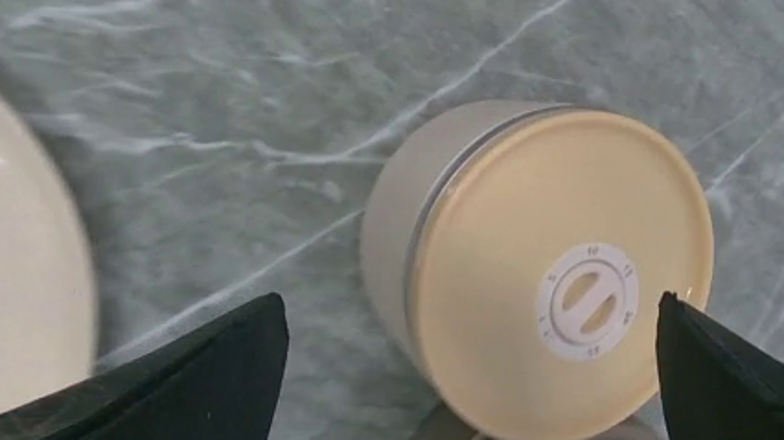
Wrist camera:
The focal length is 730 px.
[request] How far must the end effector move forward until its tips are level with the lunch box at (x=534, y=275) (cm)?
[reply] 5.7
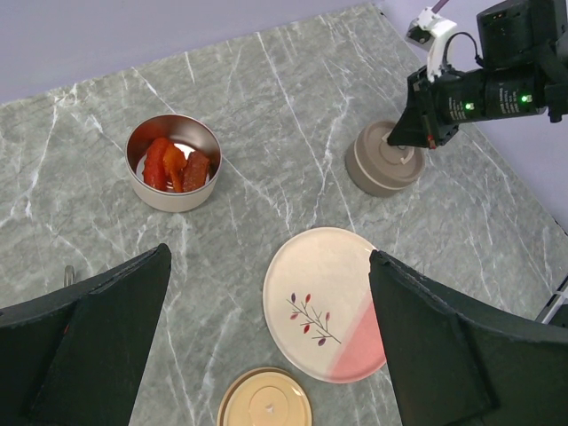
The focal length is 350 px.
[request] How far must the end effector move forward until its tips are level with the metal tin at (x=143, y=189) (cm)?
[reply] 20.7
